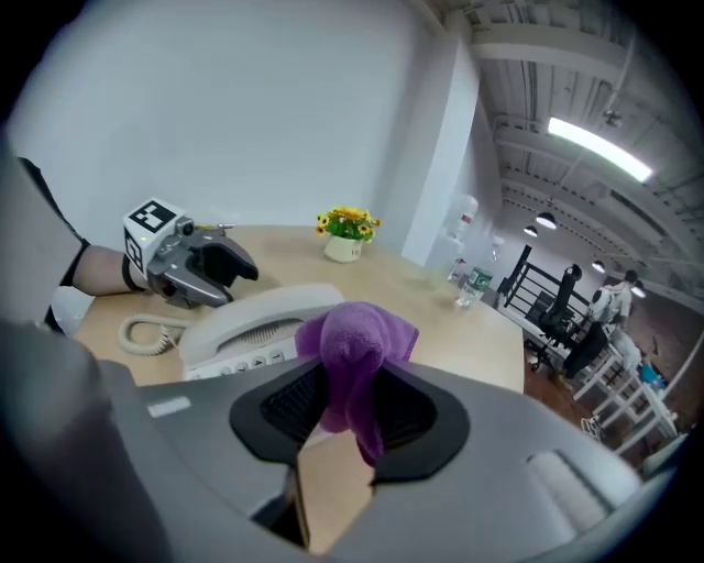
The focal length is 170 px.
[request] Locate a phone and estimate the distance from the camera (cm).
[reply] x=255, y=320, 14.8 centimeters
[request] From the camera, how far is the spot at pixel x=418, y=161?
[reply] 91.0 centimeters
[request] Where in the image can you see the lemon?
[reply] lemon not visible
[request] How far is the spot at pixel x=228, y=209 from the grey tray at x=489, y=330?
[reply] not found
